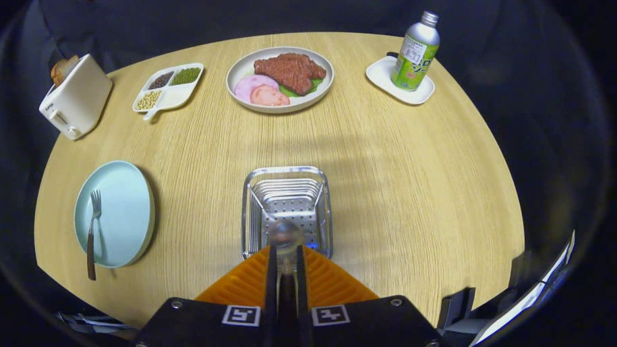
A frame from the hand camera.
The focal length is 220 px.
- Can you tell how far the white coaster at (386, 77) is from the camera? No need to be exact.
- 38 cm
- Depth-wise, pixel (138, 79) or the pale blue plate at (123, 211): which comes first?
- the pale blue plate at (123, 211)
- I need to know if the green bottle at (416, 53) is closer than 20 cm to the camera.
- no
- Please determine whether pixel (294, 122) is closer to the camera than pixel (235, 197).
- no
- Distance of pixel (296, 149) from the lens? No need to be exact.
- 32 cm
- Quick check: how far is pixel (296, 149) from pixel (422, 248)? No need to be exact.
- 24 cm
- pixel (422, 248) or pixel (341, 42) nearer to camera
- pixel (422, 248)
